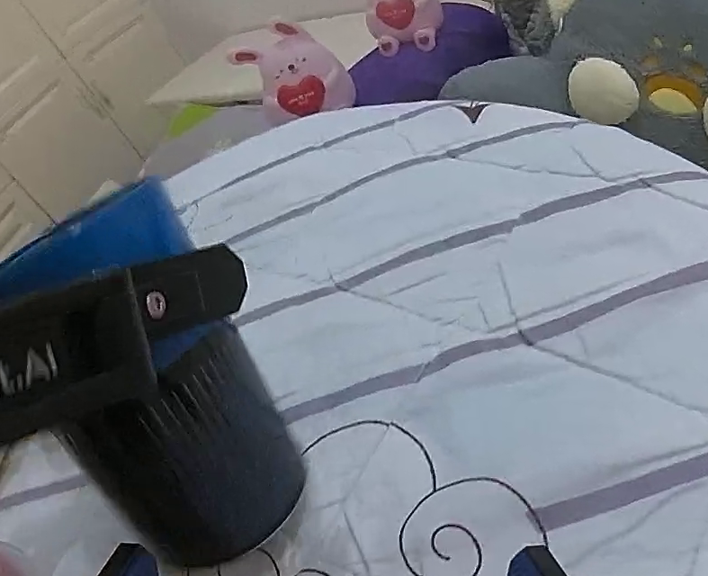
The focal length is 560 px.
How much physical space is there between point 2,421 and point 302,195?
255mm

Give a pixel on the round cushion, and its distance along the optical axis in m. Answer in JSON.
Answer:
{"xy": [566, 379], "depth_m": 0.173}

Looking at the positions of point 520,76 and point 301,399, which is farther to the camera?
point 520,76

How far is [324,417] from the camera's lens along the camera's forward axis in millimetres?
199

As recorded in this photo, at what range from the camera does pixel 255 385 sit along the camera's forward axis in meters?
0.152

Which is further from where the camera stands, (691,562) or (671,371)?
(671,371)

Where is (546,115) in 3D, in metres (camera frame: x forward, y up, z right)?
(0.286, 0.099, 0.105)

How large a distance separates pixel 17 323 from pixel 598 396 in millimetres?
161

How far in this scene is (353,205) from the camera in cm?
28.2

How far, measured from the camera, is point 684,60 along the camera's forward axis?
0.532 metres

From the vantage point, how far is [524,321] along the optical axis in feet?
0.642

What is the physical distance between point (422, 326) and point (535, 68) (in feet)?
2.002

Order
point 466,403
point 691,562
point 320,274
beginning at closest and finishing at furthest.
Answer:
point 691,562 < point 466,403 < point 320,274

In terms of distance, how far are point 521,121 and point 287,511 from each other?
0.235 meters

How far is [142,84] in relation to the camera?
72.94 inches

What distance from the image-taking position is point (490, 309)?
206 mm

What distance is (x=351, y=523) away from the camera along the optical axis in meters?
0.165

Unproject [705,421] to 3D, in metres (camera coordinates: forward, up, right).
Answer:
(0.143, -0.035, 0.109)
